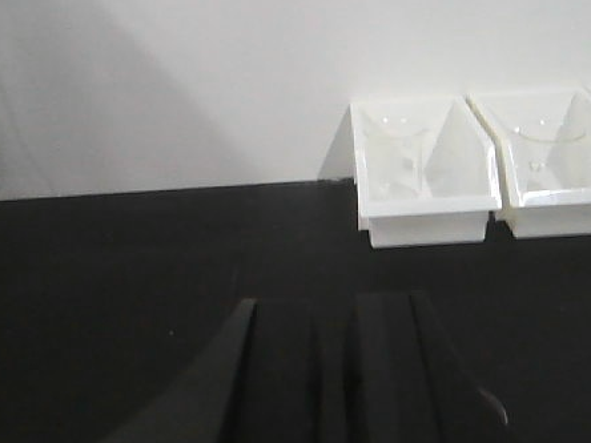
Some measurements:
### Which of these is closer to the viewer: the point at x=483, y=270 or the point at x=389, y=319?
The point at x=389, y=319.

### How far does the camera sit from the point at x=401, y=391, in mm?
Around 88 mm.

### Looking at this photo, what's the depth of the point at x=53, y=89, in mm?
Around 863 mm.

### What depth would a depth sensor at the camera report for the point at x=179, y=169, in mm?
Around 909 mm.

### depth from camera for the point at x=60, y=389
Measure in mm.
Around 572 mm.

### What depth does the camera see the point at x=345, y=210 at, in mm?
Around 815 mm.

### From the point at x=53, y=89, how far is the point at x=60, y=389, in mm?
Around 441 mm.

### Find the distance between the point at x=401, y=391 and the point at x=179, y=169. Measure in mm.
Around 845 mm.

